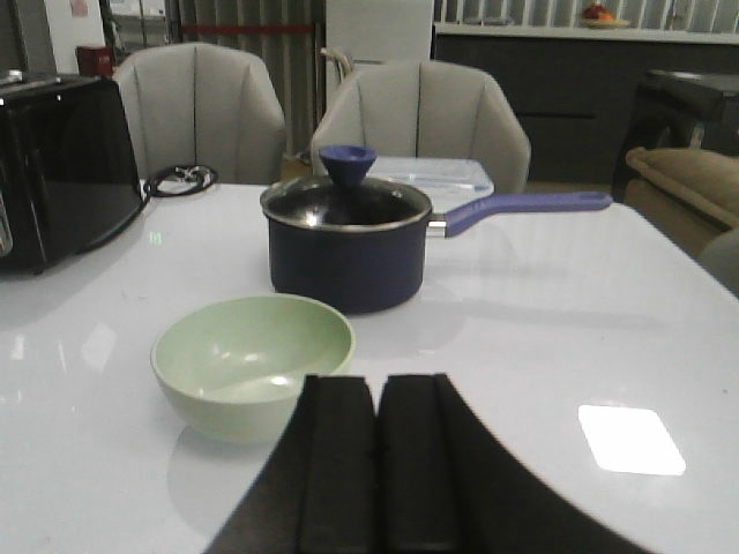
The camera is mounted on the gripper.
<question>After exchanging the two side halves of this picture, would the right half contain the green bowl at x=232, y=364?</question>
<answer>Yes</answer>
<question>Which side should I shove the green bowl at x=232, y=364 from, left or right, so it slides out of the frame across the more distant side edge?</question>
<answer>Left</answer>
